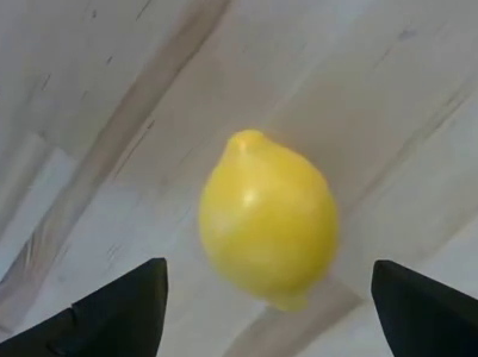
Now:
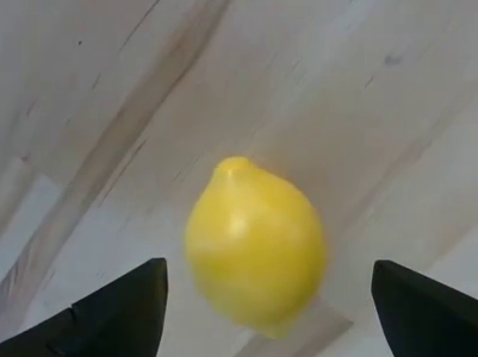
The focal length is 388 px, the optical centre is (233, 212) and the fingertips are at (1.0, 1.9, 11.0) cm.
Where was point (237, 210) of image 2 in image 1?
[250, 184]
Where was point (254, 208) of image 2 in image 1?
[267, 183]
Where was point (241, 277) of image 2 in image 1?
[253, 251]
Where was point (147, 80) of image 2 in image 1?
[159, 57]
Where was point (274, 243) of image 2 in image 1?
[286, 218]
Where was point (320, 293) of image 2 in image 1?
[331, 268]
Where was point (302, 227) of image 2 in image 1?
[314, 202]
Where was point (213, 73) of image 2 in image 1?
[225, 50]
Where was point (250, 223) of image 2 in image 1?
[263, 197]
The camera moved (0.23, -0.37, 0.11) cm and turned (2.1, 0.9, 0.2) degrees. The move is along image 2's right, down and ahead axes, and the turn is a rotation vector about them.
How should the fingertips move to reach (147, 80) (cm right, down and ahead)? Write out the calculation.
Match in image 1: (159, 57)
Lens distortion: small
Corrected for the turn = (159, 57) rotated by (-2.1, -0.9, -0.2) degrees = (153, 73)
Shift in y = 73 - 80 = -7 px, too small to triangulate
Depth by eye ≈ 12.2 cm
Right of the camera = (x - centre x) · depth / focal length = (147 - 233) · 12.2 / 388 = -2.7 cm
Down from the camera = (y - centre y) · depth / focal length = (80 - 212) · 12.2 / 388 = -4.2 cm
From the fingertips = (right, down, depth) - fingertips = (-2.7, -4.2, 12.2) - (1.0, 1.9, 11.0) = (-3.7, -6.1, 1.2) cm
Between the fingers? no
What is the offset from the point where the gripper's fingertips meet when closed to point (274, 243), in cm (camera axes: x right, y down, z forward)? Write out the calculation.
Match in image 1: (286, 218)
Lens distortion: small, but the point shifts too little to triangulate reliably
Depth by eye ≈ 10.4 cm
Right of the camera = (x - centre x) · depth / focal length = (274 - 233) · 10.4 / 388 = 1.1 cm
Down from the camera = (y - centre y) · depth / focal length = (243 - 212) · 10.4 / 388 = 0.8 cm
From the fingertips = (right, down, depth) - fingertips = (1.1, 0.8, 10.4) - (1.0, 1.9, 11.0) = (0.1, -1.1, -0.6) cm
Between the fingers? maybe
